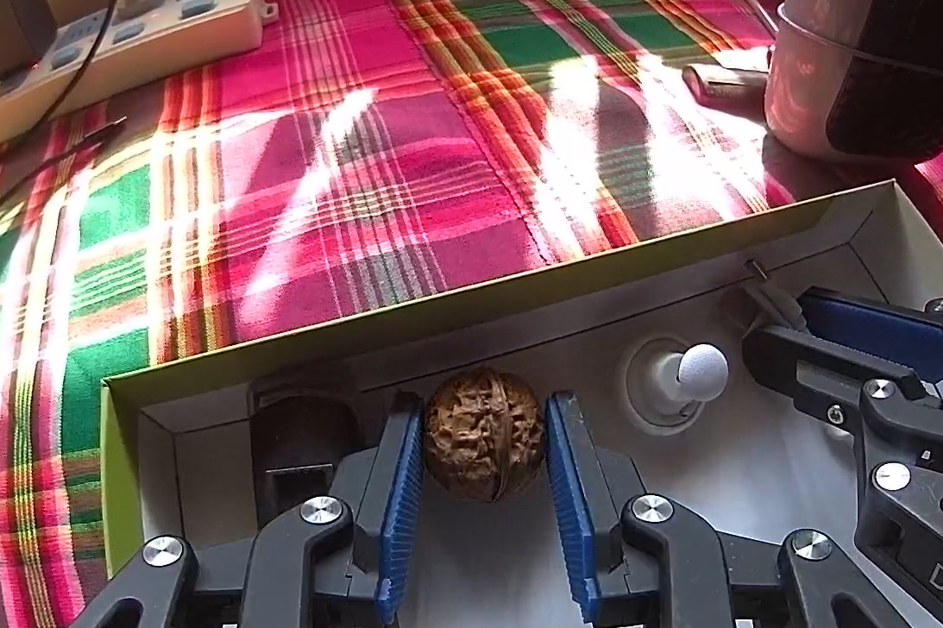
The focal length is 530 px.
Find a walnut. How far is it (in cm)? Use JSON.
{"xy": [486, 435], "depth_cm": 10.6}
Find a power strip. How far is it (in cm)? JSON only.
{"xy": [213, 15], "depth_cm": 21.3}
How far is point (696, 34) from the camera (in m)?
0.26
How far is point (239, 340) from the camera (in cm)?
14.2
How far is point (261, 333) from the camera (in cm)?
14.3
